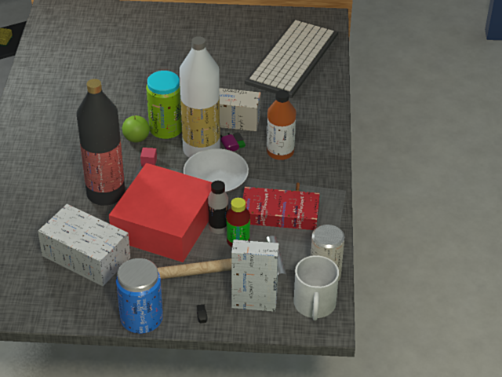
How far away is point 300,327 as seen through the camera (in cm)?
227.1

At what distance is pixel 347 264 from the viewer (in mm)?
2398

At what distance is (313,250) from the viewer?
2302 millimetres

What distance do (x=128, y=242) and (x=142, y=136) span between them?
0.36 m

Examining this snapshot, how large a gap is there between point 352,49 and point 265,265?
2.02 m

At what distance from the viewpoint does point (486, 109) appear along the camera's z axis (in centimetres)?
384.3

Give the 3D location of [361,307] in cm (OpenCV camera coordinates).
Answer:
(31.3, 33.7, 319.5)

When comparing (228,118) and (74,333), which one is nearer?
(74,333)

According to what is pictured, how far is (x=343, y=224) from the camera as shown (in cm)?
248.5

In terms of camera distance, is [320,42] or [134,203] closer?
[134,203]

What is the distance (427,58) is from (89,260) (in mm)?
2082

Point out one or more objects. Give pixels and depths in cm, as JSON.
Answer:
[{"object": "box", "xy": [163, 211], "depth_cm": 239.8}, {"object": "bottle", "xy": [281, 127], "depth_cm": 257.0}]

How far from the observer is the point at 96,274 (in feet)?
7.64

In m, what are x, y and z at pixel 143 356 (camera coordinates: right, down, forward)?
(-0.293, 0.457, 3.061)

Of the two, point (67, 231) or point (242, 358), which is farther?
point (242, 358)

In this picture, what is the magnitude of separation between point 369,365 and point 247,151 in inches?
29.95

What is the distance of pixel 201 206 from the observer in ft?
7.92

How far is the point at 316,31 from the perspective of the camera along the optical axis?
9.782ft
